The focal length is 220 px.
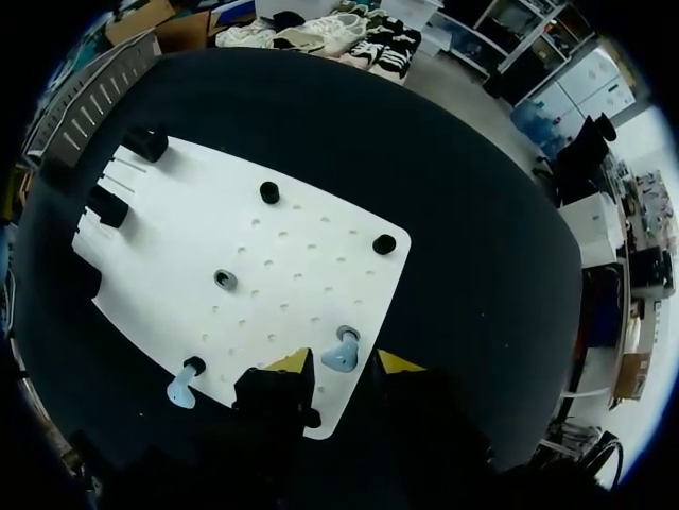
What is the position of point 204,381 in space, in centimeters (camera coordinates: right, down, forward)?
(-9.2, 7.6, 11.2)

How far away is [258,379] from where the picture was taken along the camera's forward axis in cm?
7.9

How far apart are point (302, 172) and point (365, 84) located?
0.469ft

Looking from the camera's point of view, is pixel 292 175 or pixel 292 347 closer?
pixel 292 347

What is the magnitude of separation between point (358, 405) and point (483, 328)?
0.407ft

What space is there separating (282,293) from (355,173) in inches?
4.07

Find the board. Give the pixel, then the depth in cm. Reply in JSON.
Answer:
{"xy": [266, 267], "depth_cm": 13.1}

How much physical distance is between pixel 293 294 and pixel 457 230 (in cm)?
14.3

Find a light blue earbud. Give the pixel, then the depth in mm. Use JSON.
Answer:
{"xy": [341, 354], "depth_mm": 102}

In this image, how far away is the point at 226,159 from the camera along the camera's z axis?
0.135 meters

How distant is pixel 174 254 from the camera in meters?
0.119

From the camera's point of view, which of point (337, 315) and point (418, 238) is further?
point (418, 238)

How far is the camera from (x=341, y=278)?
13.9 cm

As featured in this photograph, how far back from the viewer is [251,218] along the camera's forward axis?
13.3cm

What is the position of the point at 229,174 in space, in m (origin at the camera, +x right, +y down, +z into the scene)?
(-0.081, -0.065, 0.134)

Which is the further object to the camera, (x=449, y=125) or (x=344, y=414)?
(x=449, y=125)

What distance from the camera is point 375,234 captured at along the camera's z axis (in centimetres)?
14.8

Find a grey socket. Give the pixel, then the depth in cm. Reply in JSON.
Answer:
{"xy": [225, 279], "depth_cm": 12.0}

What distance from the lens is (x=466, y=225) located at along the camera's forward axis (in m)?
0.176

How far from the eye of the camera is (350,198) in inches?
6.18
